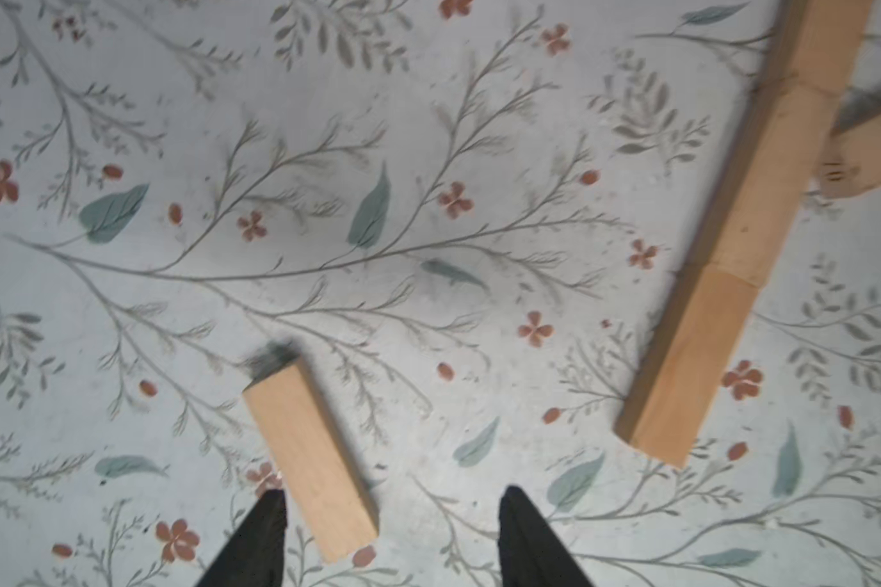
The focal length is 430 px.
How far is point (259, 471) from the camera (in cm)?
18.5
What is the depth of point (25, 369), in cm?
18.3
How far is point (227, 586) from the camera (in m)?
0.067
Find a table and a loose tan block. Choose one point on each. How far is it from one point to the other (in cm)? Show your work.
Table: pixel (41, 281), depth ~ 18.2 cm
Loose tan block: pixel (310, 458), depth ~ 17.0 cm
Gap in the image plane ~ 13.3 cm
Depth gap = 18.2 - 17.0 = 1.2 cm
Distance = sqrt(gap in the image plane**2 + depth gap**2) = sqrt(13.3**2 + 1.2**2) = 13.4 cm
